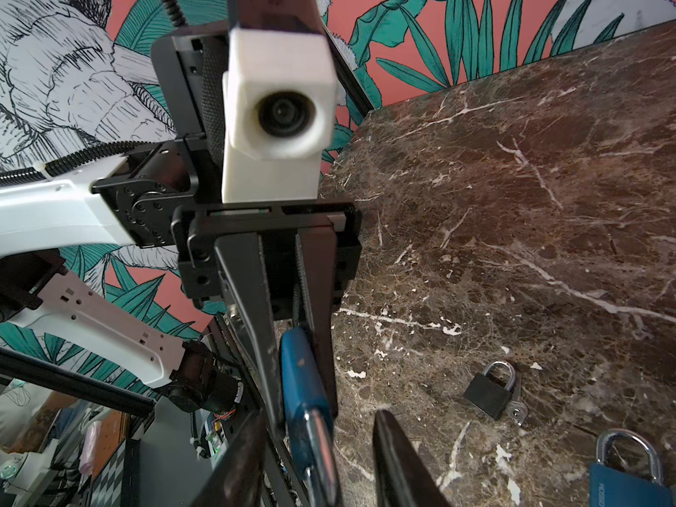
In 'from the camera, the small black padlock at 489,396 is on the ___ of the blue padlock at 616,488', which option is incorrect, left or right?
right
Suppose the arm on whichever side of the frame is closer handles the blue padlock at 616,488. Is that the left-side arm?
no
To approach the small black padlock at 489,396, should a gripper at the image's centre head left or right in the picture?
right
